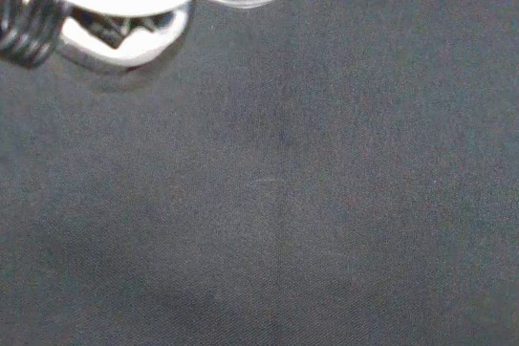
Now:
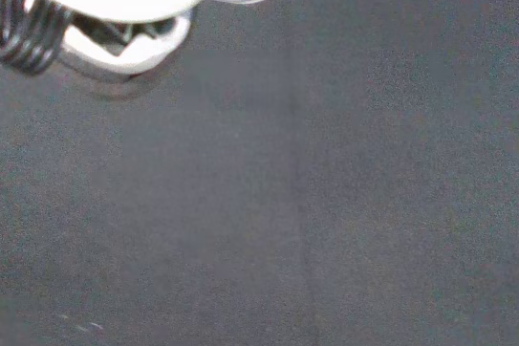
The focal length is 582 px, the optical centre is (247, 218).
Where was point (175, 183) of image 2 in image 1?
[114, 78]
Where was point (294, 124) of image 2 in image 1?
[284, 25]
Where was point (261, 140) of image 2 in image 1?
[238, 38]
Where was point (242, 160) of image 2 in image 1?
[209, 61]
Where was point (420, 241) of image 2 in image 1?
[419, 201]
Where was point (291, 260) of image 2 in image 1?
[255, 206]
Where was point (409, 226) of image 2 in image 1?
[409, 180]
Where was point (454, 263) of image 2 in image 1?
[457, 235]
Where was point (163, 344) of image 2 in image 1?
[69, 300]
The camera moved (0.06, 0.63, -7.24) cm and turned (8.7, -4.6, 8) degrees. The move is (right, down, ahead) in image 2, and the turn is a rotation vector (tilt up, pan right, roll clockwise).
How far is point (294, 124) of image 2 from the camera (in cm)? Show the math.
Match in image 1: (284, 25)
Lens distortion: small
Corrected for the turn = (284, 25) rotated by (-8.7, 4.6, -8) degrees = (308, 112)
Disparity in x = 308 - 294 = 14 px
Pixels from centre = 308 - 247 = 61 px
Depth = (focal length · move right - pixels from centre · move ahead) / disparity = (582 · 0.06 - 61 · (-7.24)) / 14 = (34.92 - (-441.64)) / 14 = 476.56 / 14 = 34.0 cm
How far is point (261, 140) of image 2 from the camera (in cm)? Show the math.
Match in image 1: (238, 38)
Lens distortion: small
Corrected for the turn = (238, 38) rotated by (-8.7, 4.6, -8) degrees = (266, 131)
Disparity in y = 131 - 140 = -9 px, too small to triangulate
Depth by eye ≈ 33.4 cm
